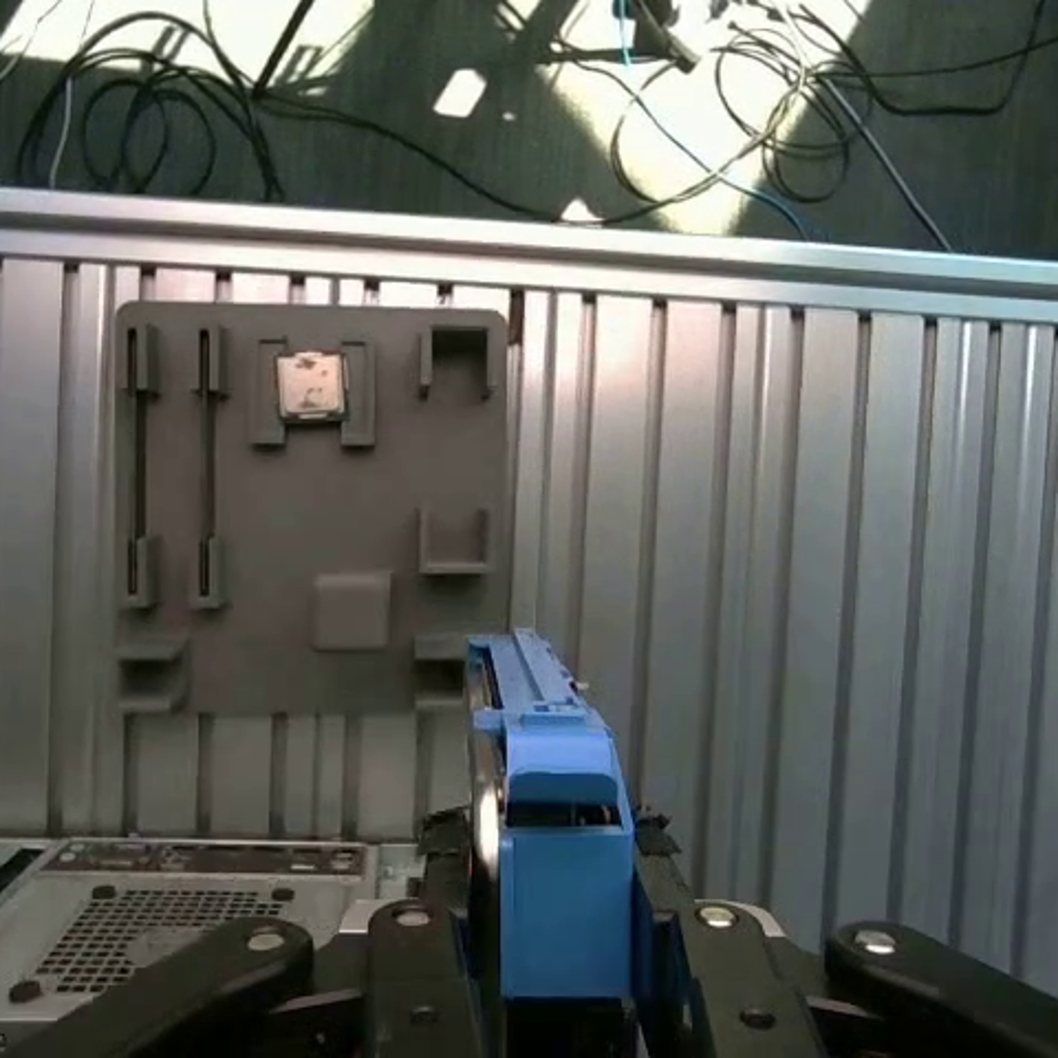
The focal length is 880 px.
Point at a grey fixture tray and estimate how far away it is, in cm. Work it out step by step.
Position in the image: (311, 468)
Edge pixels: (311, 307), (311, 713)
Size in pixels = 713 − 307 = 406 px
Physical size ≈ 21.7 cm
Distance = focal length × physical size / size in pixels = 880 × 21.7 / 406 = 47.0 cm
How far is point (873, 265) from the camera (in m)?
0.489
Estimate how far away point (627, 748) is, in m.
0.489
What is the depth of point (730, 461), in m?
0.488
